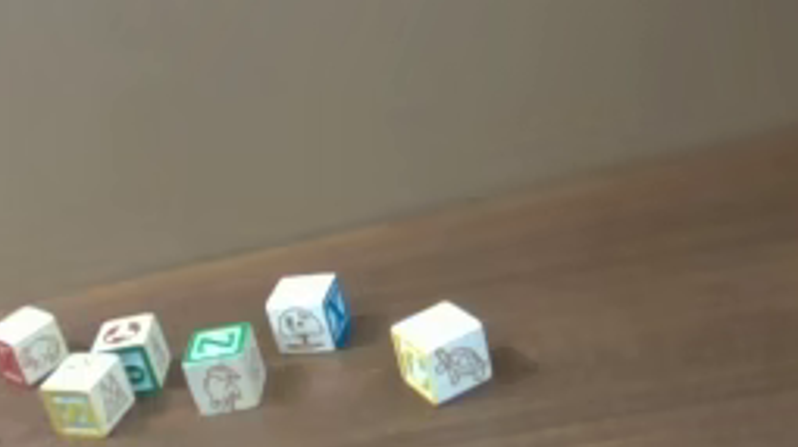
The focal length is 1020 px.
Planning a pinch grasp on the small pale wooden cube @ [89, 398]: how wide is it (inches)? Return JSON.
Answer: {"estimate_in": 1.7}
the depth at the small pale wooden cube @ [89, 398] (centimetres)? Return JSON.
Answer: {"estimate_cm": 48.5}
